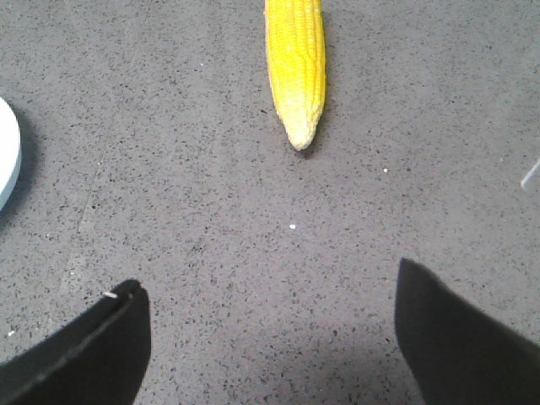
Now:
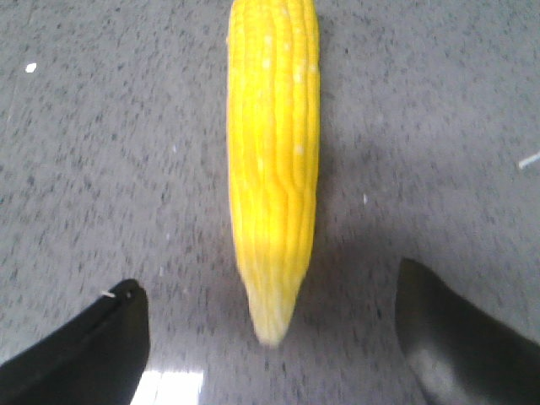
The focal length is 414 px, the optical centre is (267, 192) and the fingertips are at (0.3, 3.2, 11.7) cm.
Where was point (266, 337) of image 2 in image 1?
[298, 142]
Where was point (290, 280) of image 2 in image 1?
[311, 107]
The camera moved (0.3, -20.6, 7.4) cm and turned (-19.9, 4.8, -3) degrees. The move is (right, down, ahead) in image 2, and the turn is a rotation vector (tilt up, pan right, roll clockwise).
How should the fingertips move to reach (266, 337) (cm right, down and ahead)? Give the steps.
In image 1: (298, 142)
Lens distortion: small
Corrected for the turn = (298, 142) rotated by (19.9, -4.8, 3) degrees = (271, -16)
Parallax in y = -16 − 337 = -353 px
Pixels from centre = -16 − 192 = -208 px
Depth = (focal length × move down − pixels from centre × move ahead) ÷ parallax = (414 × (-20.6) − (-208) × 7.4) ÷ (-353) = (-8528.4 − (-1539.2)) ÷ (-353) = -6989.2 ÷ (-353) = 19.8 cm
Right of the camera = (x − centre x) × depth ÷ focal length = (266 − 267) × 19.8 ÷ 414 = 0.0 cm
Down from the camera = (y − centre y) × depth ÷ focal length = (337 − 192) × 19.8 ÷ 414 = 6.9 cm
From the fingertips = (right, down, depth) − fingertips = (0.0, 6.9, 19.8) − (0.3, 3.2, 11.7) = (-0.3, 3.7, 8.1) cm
Between the fingers? no
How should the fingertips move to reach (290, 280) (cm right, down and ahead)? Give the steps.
In image 1: (311, 107)
Lens distortion: small
Corrected for the turn = (311, 107) rotated by (19.9, -4.8, 3) degrees = (289, -59)
Parallax in y = -59 − 280 = -339 px
Pixels from centre = -59 − 192 = -251 px
Depth = (focal length × move down − pixels from centre × move ahead) ÷ parallax = (414 × (-20.6) − (-251) × 7.4) ÷ (-339) = (-8528.4 − (-1857.4)) ÷ (-339) = -6671 ÷ (-339) = 19.7 cm
Right of the camera = (x − centre x) × depth ÷ focal length = (290 − 267) × 19.7 ÷ 414 = 1.1 cm
Down from the camera = (y − centre y) × depth ÷ focal length = (280 − 192) × 19.7 ÷ 414 = 4.2 cm
From the fingertips = (right, down, depth) − fingertips = (1.1, 4.2, 19.7) − (0.3, 3.2, 11.7) = (0.8, 1.0, 8.0) cm
Between the fingers? no
